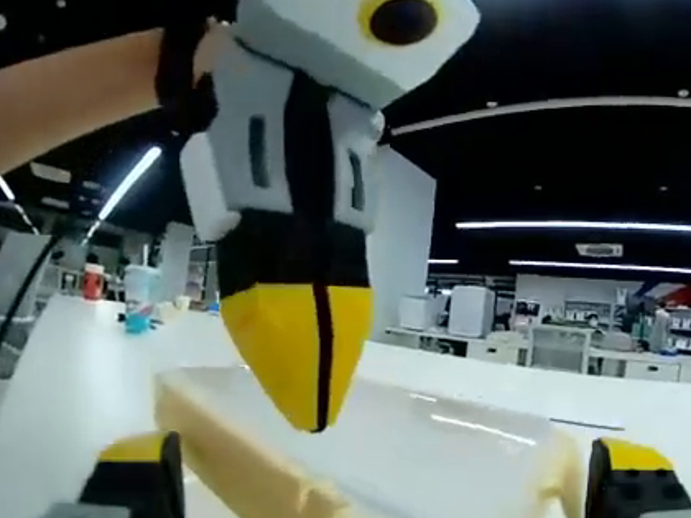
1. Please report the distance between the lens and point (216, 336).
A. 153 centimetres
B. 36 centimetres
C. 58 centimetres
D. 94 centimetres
D. 94 centimetres
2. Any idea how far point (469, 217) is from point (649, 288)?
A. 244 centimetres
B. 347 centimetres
B. 347 centimetres
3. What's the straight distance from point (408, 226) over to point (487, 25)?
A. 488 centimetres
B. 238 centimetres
B. 238 centimetres
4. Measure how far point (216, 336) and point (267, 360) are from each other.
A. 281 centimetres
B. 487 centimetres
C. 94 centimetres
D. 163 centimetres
C. 94 centimetres
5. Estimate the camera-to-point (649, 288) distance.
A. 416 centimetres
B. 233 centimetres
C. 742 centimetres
A. 416 centimetres
